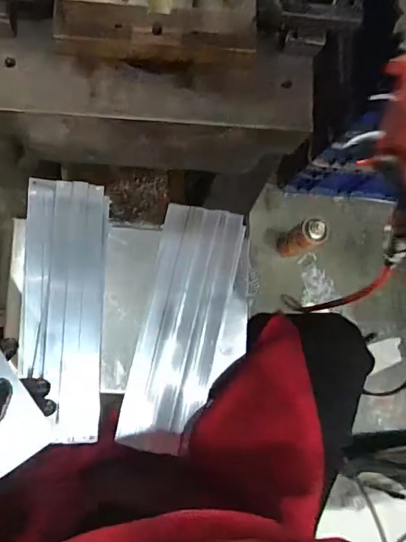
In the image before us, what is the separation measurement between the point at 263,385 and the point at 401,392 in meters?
0.899

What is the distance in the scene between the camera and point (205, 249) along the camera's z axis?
0.656 meters

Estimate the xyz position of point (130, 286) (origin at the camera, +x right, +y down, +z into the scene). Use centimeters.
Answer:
(-10.1, 2.2, 63.8)

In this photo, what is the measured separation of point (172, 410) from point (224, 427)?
0.069 m

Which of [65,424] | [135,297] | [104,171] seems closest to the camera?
[65,424]

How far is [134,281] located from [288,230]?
0.698m

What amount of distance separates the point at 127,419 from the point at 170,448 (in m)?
0.067

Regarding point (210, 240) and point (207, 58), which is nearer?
point (207, 58)

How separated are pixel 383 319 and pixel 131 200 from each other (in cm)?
75.3

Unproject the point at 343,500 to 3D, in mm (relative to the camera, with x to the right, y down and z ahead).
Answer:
(247, 411, 850)

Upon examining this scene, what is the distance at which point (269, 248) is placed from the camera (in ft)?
4.170

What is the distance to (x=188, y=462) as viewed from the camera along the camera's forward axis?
529 millimetres

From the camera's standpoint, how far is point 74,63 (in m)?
0.512

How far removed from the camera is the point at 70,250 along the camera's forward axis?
1.979 feet

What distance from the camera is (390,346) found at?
1.348m

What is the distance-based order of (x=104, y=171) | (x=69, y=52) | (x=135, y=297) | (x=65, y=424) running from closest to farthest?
(x=69, y=52) < (x=65, y=424) < (x=135, y=297) < (x=104, y=171)

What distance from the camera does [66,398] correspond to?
56.8 centimetres

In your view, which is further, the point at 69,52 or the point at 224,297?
the point at 224,297

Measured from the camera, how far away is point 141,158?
0.642 m

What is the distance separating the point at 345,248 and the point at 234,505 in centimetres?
94.9

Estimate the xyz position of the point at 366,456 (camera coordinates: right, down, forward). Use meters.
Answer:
(0.304, 0.353, 0.913)

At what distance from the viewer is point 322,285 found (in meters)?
1.323

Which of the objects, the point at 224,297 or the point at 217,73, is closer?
the point at 217,73
